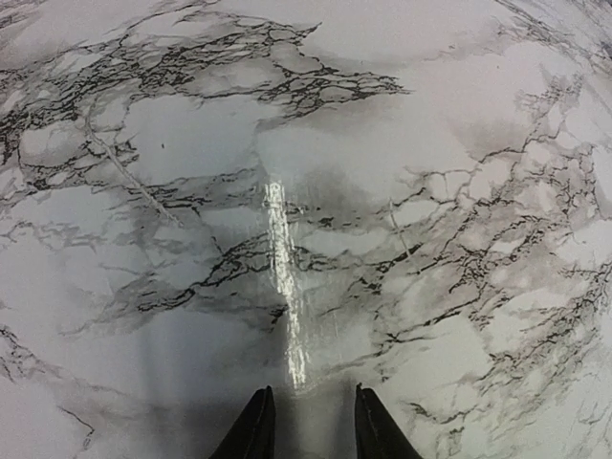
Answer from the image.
| pixel (446, 216) distance to camera | 12.3 cm |
| pixel (379, 403) distance to camera | 8.0 cm |
| foreground pick, pixel (367, 181) vs pixel (338, 395) | pixel (338, 395) |
